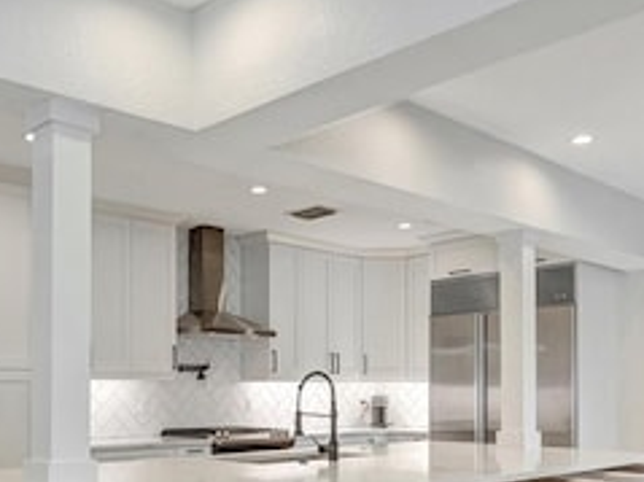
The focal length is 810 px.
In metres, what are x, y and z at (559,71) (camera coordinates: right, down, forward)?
(0.96, -0.68, 3.65)

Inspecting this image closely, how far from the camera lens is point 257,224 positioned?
6.34 m

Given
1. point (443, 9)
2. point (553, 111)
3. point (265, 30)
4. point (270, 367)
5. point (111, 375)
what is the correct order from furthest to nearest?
point (270, 367), point (111, 375), point (553, 111), point (265, 30), point (443, 9)

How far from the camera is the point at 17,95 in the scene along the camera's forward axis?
2601 millimetres

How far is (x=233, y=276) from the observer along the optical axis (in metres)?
6.70

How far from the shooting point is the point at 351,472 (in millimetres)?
3131

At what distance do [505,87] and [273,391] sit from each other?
155 inches

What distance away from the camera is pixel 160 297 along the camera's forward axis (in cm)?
565

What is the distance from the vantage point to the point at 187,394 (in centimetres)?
632

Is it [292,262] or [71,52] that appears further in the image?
[292,262]

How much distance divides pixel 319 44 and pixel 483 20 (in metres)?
0.56

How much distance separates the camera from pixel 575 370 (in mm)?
5862

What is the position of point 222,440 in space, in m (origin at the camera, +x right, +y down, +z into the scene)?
(-0.71, 1.41, 5.53)

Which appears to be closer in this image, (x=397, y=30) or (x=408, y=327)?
(x=397, y=30)

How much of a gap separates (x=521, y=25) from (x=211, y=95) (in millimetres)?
1105

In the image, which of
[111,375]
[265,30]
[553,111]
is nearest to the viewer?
[265,30]

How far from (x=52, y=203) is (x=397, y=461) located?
1923 mm

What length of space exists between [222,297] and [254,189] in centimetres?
152

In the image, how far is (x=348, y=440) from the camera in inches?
259

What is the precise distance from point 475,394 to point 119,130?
13.5 feet

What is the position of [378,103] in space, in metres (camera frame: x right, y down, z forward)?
(0.18, -0.45, 2.87)

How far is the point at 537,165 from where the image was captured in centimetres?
486

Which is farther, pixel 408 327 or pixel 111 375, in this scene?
pixel 408 327
